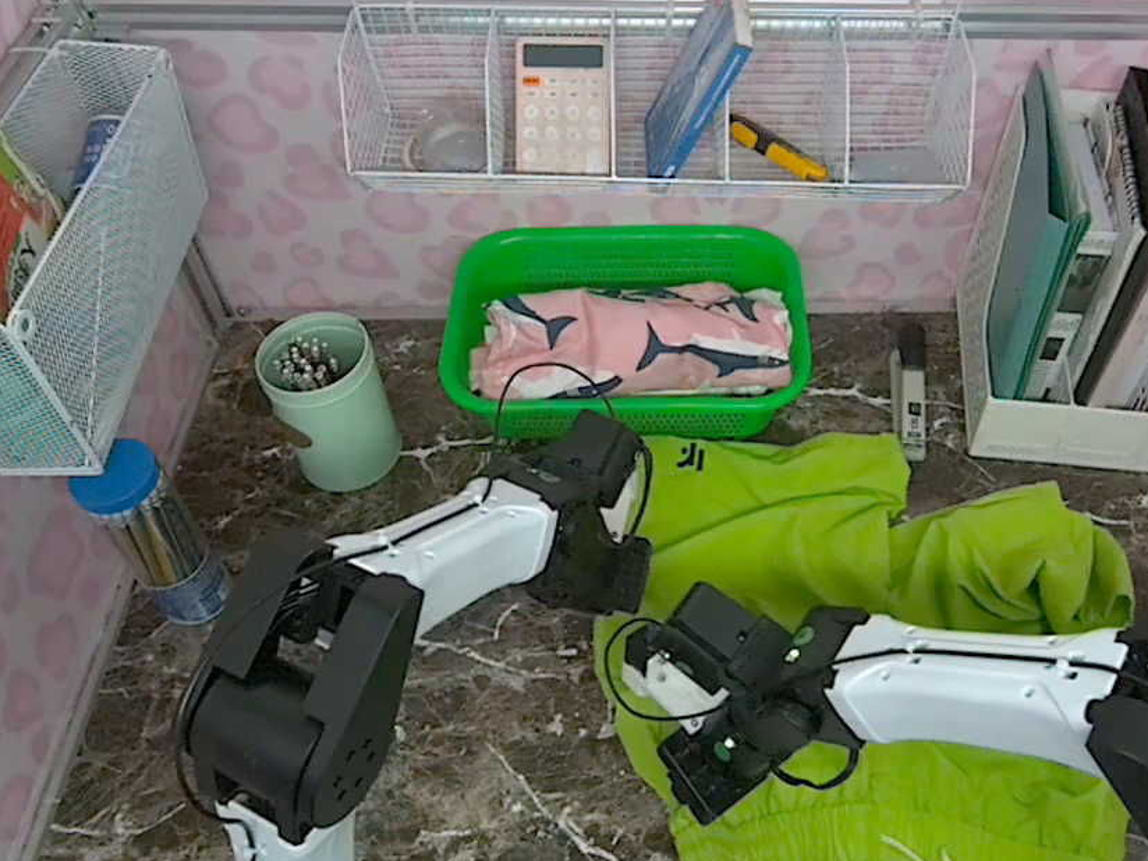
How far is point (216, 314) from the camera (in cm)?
124.3
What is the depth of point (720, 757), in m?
0.76
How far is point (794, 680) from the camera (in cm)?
64.6
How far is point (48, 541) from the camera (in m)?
0.96
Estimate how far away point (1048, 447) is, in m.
1.08
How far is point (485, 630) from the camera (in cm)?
97.6
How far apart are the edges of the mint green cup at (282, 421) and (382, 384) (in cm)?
10.9
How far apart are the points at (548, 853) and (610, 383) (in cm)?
42.3
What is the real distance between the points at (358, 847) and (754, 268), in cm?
70.8
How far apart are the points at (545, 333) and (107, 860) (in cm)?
57.9
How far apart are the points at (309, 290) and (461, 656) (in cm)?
53.1
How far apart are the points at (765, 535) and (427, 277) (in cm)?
51.6
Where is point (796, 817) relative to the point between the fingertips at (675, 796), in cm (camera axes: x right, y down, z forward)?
9.8, 1.0, -1.7
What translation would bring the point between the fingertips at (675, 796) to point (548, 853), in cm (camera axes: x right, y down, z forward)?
-10.3, 4.0, -1.7
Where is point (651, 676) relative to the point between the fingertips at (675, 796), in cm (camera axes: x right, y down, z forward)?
-1.9, -11.0, -3.9
